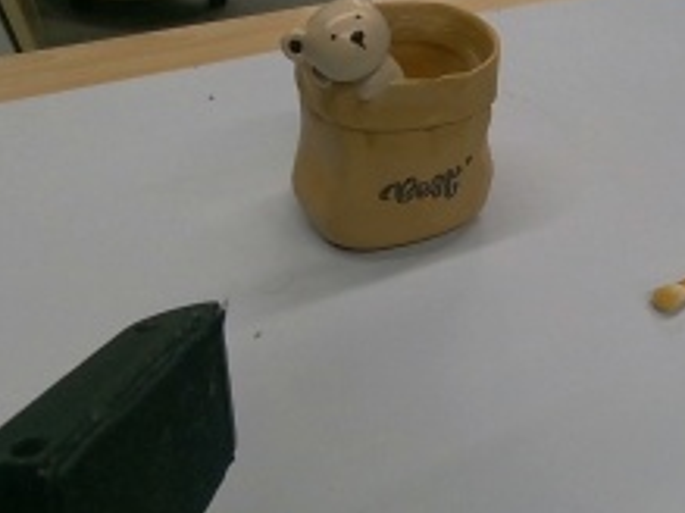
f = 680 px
From this vantage point, how far off is pixel <420, 339>, in centimeters? About 25.5cm
How far is pixel <514, 10> from me, looking through this camera, in centimeters? About 46.1cm
How far would I have to move to get from pixel <458, 461> to pixel <86, 132> in a straight line, in centimeters? About 25.6cm
